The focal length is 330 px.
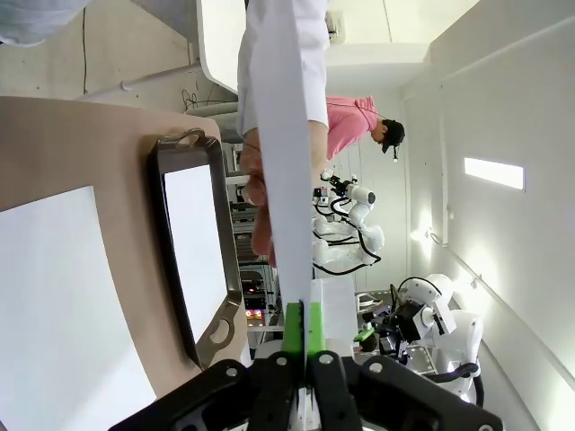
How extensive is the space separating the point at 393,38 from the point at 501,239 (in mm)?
3178

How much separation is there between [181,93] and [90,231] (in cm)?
244.3

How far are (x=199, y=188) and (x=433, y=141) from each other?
3.669 metres

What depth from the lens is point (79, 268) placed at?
27.9cm

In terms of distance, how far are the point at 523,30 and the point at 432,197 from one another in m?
2.731

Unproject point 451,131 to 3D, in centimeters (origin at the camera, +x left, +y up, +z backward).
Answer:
(-174.1, 92.3, -302.5)

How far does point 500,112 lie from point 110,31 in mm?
2733

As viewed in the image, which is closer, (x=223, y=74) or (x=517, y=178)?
(x=223, y=74)

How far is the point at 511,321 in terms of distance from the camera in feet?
7.020

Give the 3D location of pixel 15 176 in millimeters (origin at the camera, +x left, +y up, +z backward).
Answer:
(224, 36, -201)

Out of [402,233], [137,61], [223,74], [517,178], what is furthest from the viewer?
[402,233]

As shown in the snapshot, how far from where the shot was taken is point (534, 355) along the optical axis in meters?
1.765

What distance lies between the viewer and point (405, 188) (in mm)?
4939

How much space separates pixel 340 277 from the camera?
91.52 inches

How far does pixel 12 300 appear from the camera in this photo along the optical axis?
18.7cm

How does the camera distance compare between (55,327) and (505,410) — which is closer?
(55,327)

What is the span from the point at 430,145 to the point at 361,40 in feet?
5.887

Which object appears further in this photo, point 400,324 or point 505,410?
point 505,410

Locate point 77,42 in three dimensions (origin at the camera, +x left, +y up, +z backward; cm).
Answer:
(103.3, 87.9, -120.7)

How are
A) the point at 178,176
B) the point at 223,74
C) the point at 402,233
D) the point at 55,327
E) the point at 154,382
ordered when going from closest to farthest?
1. the point at 55,327
2. the point at 154,382
3. the point at 178,176
4. the point at 223,74
5. the point at 402,233

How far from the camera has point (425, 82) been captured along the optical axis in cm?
341.4

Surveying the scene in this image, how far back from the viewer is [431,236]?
4.080 m

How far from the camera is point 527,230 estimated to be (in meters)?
1.897
